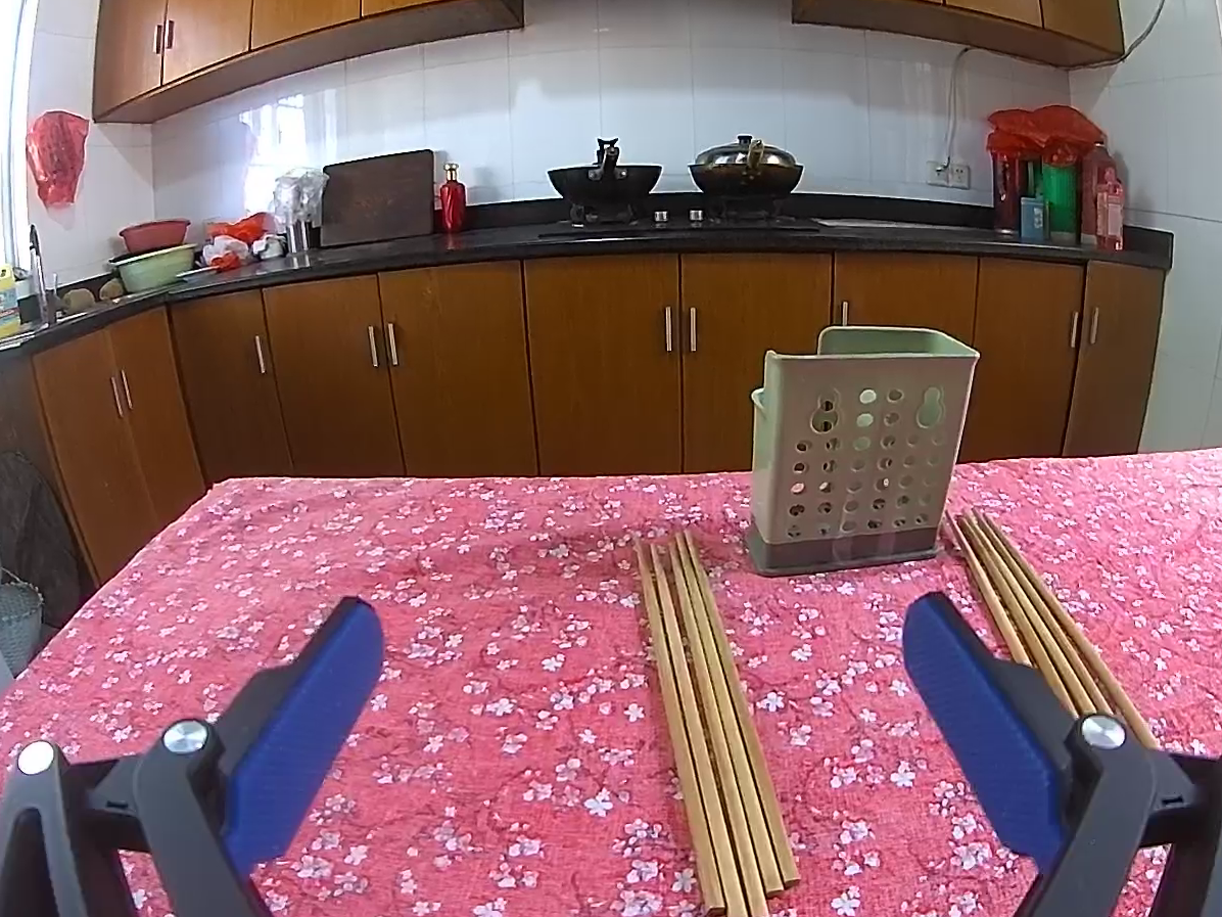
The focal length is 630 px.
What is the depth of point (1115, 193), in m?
1.445
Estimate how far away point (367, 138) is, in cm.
186.8
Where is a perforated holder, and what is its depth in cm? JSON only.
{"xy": [857, 428], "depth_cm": 35.1}
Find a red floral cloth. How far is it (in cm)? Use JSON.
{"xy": [483, 885], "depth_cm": 18.4}
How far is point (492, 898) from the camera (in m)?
0.180
